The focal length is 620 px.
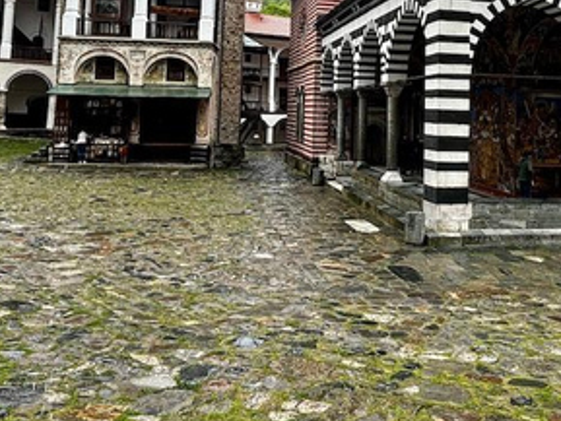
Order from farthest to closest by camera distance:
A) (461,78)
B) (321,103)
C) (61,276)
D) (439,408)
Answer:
(321,103) → (461,78) → (61,276) → (439,408)

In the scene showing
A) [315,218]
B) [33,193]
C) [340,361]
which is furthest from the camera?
[33,193]

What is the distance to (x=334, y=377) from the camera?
463 cm

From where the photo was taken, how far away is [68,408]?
165 inches

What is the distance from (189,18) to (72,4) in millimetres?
4775

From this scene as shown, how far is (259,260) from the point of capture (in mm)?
8404

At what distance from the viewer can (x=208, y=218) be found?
11872mm

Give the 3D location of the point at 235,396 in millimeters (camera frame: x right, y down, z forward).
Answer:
(-254, 1180, 4332)

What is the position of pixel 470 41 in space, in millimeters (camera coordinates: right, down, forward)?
(3264, -2885, 10043)

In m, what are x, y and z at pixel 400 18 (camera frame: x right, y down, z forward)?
(2.56, -4.05, 12.49)

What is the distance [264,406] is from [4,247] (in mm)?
5886

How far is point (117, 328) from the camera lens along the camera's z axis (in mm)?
5676

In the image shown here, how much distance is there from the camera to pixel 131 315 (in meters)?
6.04

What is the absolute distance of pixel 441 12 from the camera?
32.7ft

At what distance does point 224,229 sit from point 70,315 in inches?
188

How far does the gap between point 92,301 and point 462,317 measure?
3.60 metres

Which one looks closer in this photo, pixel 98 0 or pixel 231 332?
pixel 231 332

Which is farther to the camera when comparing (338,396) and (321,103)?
(321,103)

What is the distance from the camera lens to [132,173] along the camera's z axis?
21.0 meters

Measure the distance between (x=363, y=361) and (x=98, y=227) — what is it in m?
6.69

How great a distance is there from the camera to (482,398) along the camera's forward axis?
425 cm

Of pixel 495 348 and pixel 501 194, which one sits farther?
pixel 501 194

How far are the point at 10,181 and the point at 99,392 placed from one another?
544 inches
